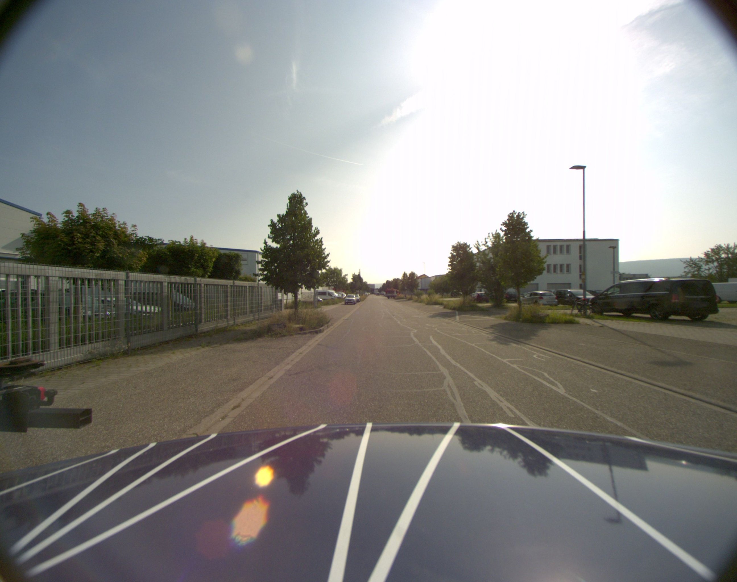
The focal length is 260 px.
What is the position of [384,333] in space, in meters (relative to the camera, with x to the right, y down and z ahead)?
(0.60, 1.65, 10.69)

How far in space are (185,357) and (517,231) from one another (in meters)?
15.3

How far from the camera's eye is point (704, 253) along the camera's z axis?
151 ft

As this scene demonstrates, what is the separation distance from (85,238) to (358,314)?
1617cm

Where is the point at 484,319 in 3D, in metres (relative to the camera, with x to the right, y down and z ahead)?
(6.71, 1.51, 15.19)

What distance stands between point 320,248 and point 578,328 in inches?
450

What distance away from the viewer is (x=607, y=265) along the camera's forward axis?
135 feet

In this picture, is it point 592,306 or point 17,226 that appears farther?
point 17,226

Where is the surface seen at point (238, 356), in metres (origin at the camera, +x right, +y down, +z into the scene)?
(-3.50, 1.66, 6.91)

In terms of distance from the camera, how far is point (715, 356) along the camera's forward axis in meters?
6.08

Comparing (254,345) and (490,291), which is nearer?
(254,345)

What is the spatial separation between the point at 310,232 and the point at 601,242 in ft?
163

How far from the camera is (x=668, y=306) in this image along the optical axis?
11.4 m

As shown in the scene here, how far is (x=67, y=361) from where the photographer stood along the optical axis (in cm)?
539

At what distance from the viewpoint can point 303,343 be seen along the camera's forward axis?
8892mm

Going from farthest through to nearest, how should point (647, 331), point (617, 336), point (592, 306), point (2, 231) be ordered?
point (2, 231)
point (592, 306)
point (647, 331)
point (617, 336)

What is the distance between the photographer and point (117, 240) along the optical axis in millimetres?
7499

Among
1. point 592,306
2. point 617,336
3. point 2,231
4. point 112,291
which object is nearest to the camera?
point 112,291

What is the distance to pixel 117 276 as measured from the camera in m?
7.35

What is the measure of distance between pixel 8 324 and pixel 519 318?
16.8 m

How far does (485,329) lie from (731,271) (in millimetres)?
64977

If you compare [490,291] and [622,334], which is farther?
[490,291]

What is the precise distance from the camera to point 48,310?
508 cm
